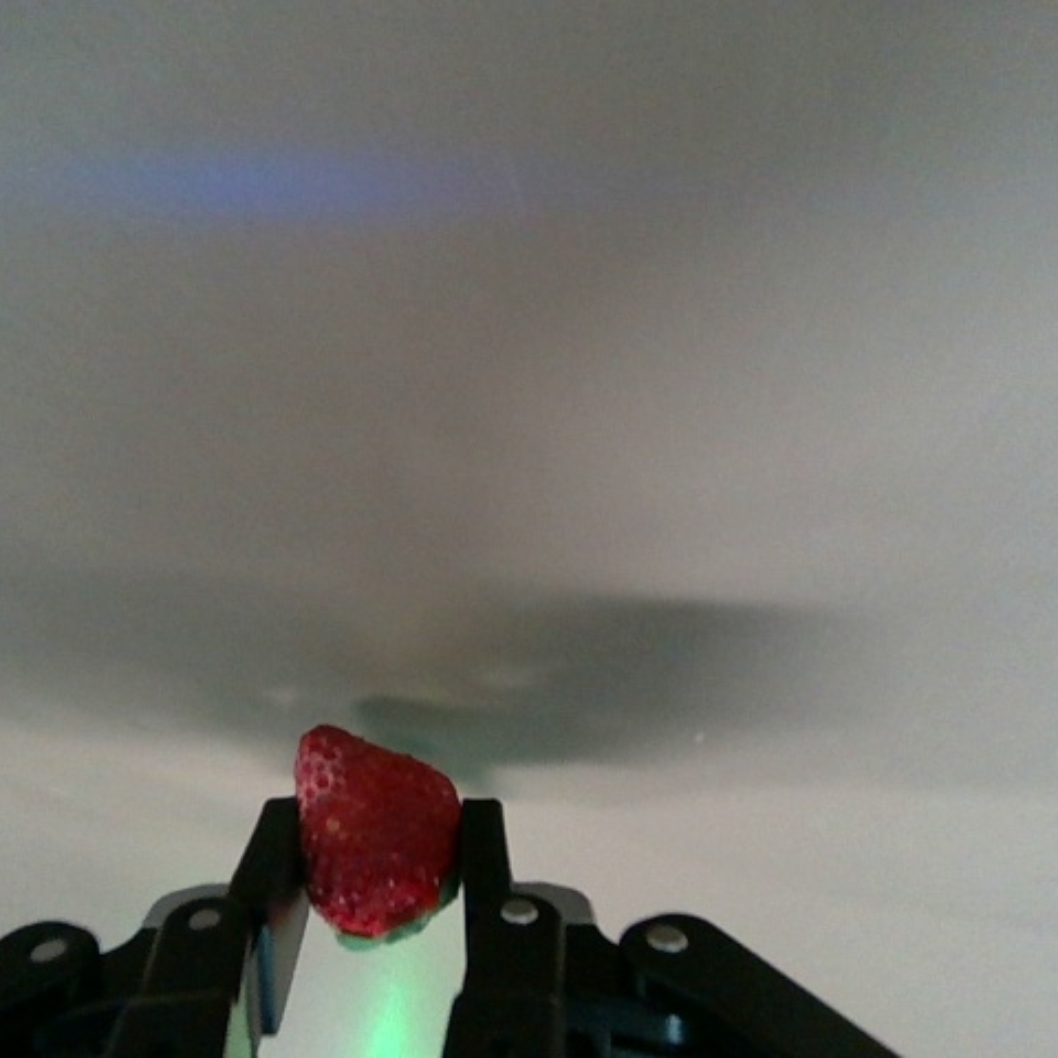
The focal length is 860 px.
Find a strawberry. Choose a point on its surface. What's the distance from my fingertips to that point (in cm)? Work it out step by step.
Where the fingertips would meet: at (383, 843), depth: about 16.4 cm
Strawberry: at (378, 810), depth: about 14.1 cm
Ahead = object depth - fingertip depth = 14.1 - 16.4 = -2.3 cm
Right of the fingertips: about 0.1 cm
Down from the fingertips: about -1.4 cm
Total distance = sqrt(ahead^2 + right^2 + down^2) = sqrt((-2.3)^2 + 0.1^2 + (-1.4)^2) = 2.7 cm
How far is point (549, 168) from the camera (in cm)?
8.6
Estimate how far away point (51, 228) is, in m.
0.100
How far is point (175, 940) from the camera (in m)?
0.112
